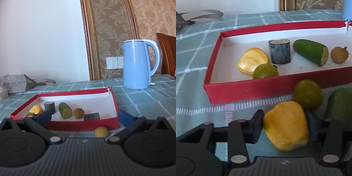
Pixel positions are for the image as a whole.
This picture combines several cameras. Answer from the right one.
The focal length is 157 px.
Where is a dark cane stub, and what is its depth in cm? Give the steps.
Location: (279, 51)
Endpoints: (278, 39), (281, 64)
Span in the image = √((281 - 278)² + (64 - 39)²) = 25 px
True span ≈ 4.1 cm
Distance from the camera = focal length × true span / span in the image = 157 × 4.1 / 25 = 25.7 cm
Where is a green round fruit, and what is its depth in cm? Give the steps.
Location: (265, 71)
Endpoints: (253, 72), (277, 69)
Span in the image = √((277 - 253)² + (72 - 69)²) = 24 px
True span ≈ 3.1 cm
Distance from the camera = focal length × true span / span in the image = 157 × 3.1 / 24 = 20.3 cm
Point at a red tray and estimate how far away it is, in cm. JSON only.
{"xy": [265, 86], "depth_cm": 18.4}
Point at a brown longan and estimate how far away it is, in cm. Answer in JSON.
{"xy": [339, 54], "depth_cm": 25.8}
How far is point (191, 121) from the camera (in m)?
0.162
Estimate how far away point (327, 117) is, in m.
0.146
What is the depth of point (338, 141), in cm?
7.4
